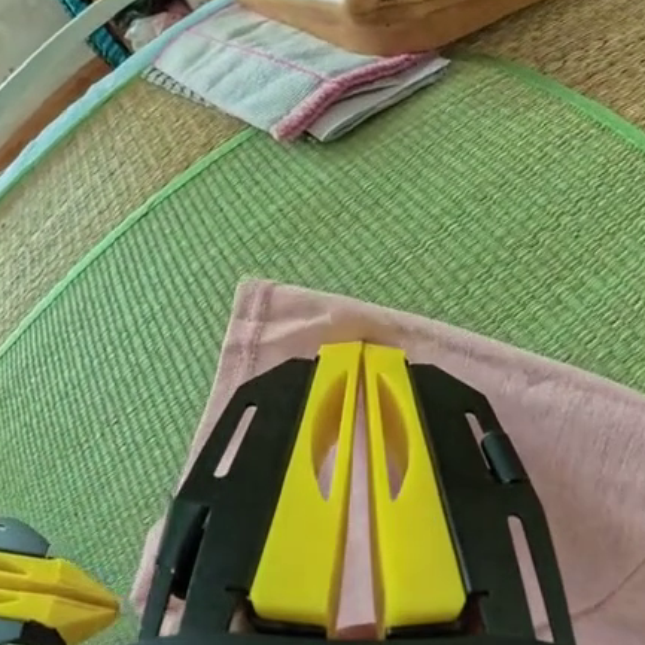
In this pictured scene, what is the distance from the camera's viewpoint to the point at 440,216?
234 mm

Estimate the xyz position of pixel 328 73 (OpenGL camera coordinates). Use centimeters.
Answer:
(0.2, 19.4, -29.7)

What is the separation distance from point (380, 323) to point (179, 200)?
216 mm

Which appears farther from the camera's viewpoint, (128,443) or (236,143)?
(236,143)

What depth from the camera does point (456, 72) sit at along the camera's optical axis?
0.282 m

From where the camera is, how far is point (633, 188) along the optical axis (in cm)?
19.4

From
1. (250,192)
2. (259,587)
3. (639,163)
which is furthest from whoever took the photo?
(250,192)

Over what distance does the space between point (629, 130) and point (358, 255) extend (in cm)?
19.7

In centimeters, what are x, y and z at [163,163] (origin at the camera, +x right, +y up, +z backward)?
(-15.1, 15.1, -36.9)

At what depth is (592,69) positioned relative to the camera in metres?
0.240

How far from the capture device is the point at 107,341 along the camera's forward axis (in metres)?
0.297

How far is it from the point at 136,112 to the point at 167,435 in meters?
0.401

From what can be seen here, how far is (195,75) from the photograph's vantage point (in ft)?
1.281

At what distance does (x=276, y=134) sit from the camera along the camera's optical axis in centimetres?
28.8

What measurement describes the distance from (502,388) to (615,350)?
0.196ft

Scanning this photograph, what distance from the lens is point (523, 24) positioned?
284mm

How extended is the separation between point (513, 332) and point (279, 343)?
12.3 cm

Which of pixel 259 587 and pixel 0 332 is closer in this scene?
pixel 259 587

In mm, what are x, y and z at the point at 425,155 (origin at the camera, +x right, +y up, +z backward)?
(65, 110, -257)

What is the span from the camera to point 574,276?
0.622ft

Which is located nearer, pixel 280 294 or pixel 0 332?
pixel 280 294

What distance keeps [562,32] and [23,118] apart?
334.6 centimetres

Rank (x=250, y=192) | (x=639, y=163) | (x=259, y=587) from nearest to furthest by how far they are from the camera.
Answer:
(x=259, y=587) < (x=639, y=163) < (x=250, y=192)
